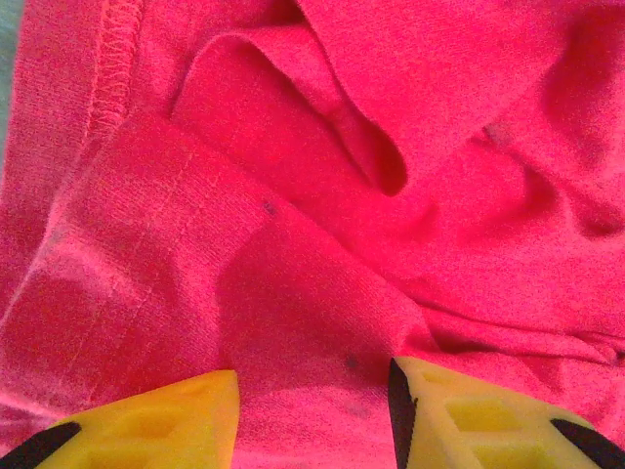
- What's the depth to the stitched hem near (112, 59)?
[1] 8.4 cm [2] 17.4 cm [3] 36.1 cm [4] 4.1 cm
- 1
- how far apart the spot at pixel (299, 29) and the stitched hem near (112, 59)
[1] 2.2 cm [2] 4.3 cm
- 2
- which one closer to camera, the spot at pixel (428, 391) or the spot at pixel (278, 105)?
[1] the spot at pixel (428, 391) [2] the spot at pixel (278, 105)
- 1
